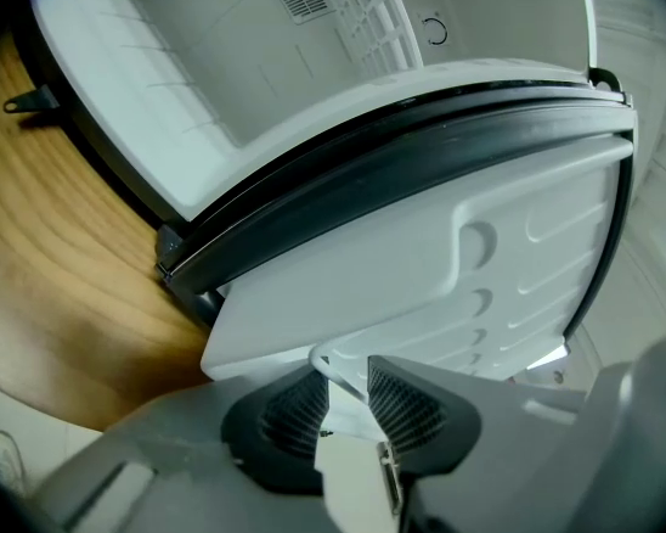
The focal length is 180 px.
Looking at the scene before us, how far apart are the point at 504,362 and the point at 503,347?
5.5 centimetres

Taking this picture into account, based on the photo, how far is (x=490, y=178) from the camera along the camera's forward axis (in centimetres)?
6.8

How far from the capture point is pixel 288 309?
0.078 metres

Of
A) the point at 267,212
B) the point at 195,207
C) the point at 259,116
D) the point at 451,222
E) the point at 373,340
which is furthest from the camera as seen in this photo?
the point at 259,116

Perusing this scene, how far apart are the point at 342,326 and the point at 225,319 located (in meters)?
0.077

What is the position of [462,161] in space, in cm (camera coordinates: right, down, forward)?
(6.1, -5.0, 6.8)

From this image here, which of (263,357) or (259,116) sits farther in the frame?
(259,116)

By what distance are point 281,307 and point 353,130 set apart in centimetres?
8.5

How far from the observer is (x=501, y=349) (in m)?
0.207

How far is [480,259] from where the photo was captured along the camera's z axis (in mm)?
109

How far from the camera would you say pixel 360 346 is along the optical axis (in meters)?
0.172

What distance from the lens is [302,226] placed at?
0.296ft

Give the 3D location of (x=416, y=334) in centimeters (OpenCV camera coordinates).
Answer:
(8.0, 6.6, 16.2)

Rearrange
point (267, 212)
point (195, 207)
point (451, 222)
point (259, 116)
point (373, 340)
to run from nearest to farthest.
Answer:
point (451, 222)
point (267, 212)
point (195, 207)
point (373, 340)
point (259, 116)

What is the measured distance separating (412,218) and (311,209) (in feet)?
0.154

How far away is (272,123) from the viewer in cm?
24.0

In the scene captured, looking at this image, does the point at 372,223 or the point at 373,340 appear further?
the point at 373,340

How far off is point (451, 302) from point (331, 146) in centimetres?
14.6

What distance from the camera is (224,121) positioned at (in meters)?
0.194

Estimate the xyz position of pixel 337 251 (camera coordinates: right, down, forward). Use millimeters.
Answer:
(2, -7, 87)

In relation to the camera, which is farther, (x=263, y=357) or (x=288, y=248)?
(x=288, y=248)

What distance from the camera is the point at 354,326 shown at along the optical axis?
59 mm
